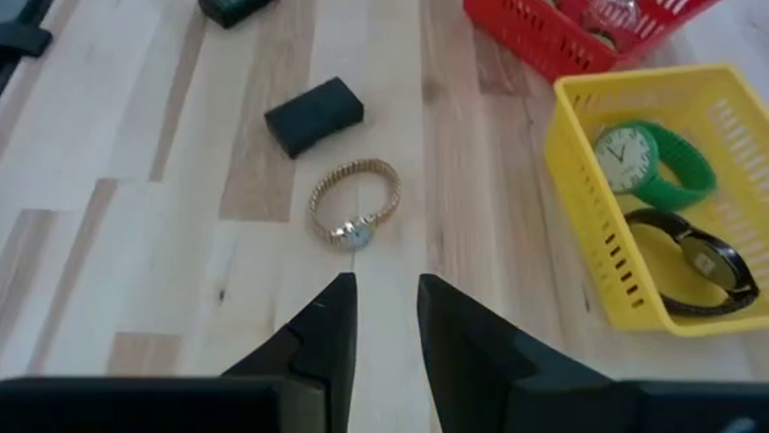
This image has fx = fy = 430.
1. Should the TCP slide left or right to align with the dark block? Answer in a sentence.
Relative to my fingers, the dark block is on my left.
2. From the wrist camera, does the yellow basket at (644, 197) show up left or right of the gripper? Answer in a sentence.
Compared with the jaws, the yellow basket is off to the right.
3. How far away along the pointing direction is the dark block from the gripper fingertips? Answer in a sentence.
Moving straight along its axis, the tool tip reaches the level of the dark block after 7.9 inches.
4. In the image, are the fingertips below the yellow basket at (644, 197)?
Yes.
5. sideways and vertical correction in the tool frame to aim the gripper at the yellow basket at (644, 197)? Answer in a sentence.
In the gripper's own frame, pointing the fingers straight at the yellow basket at (644, 197) calls for a shift of 6.7 inches right and 0.9 inches down.
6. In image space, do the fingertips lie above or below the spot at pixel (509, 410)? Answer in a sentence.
In the image, the fingertips are above the spot at pixel (509, 410).
